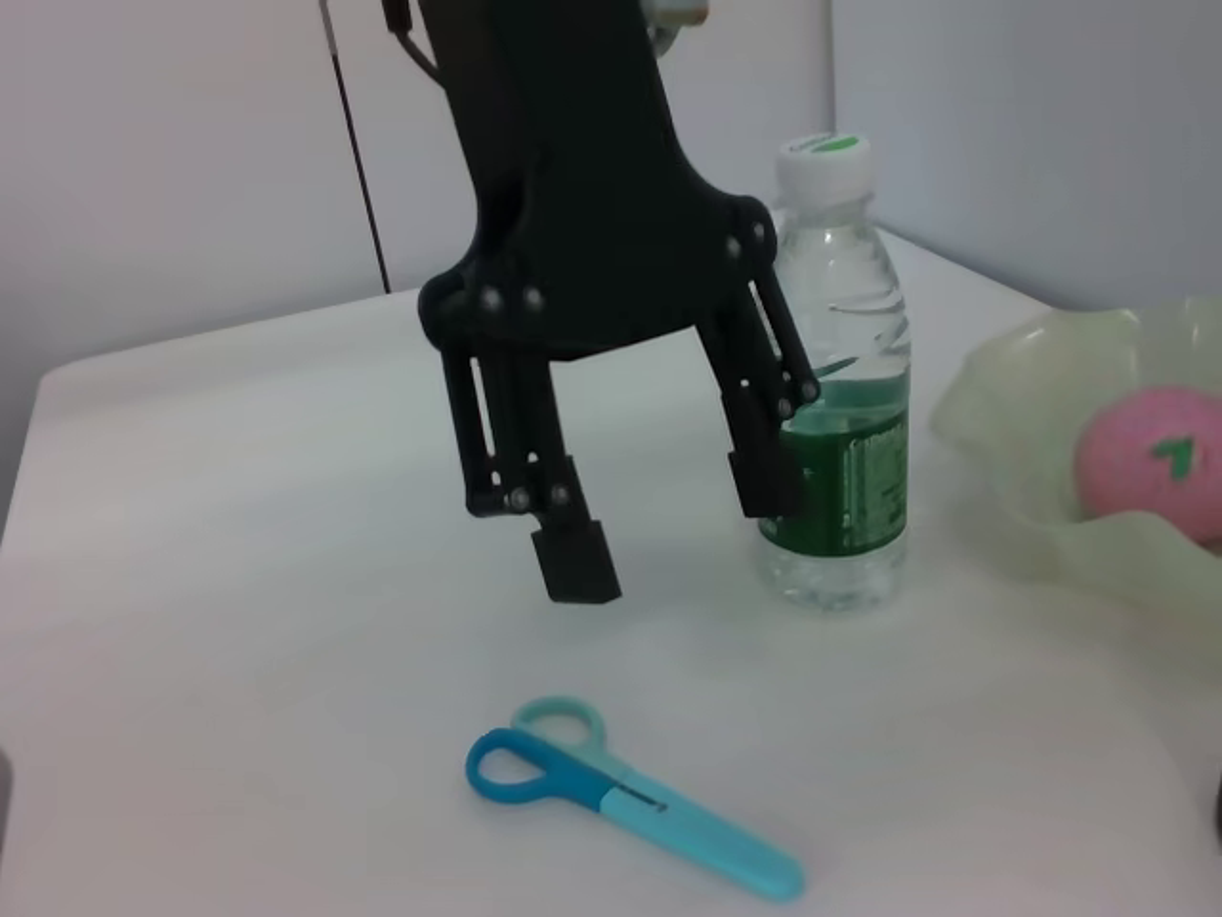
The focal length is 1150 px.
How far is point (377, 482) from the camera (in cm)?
59.7
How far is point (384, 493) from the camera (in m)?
0.586
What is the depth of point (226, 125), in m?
0.783
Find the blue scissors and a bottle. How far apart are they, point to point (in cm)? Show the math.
Blue scissors: at (583, 774), depth: about 38.2 cm
Bottle: at (833, 558), depth: about 44.1 cm
Gap in the image plane: about 11.4 cm
Depth gap = 44.1 - 38.2 = 5.9 cm
Total distance = sqrt(gap in the image plane^2 + depth gap^2) = sqrt(11.4^2 + 5.9^2) = 12.8 cm
